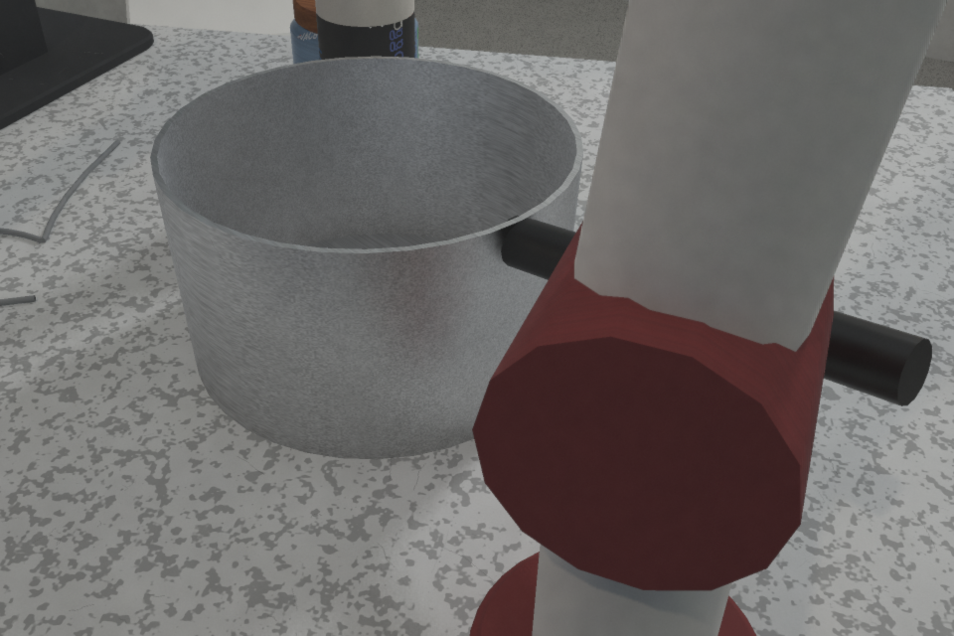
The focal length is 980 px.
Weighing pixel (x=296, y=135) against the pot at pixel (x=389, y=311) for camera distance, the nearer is the pot at pixel (x=389, y=311).
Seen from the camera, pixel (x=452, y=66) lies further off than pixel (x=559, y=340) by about thirty-two centimetres.
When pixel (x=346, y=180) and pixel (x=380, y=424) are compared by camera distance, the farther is pixel (x=346, y=180).
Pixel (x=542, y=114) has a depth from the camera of fifty-one centimetres.
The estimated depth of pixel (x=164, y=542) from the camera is forty-one centimetres.
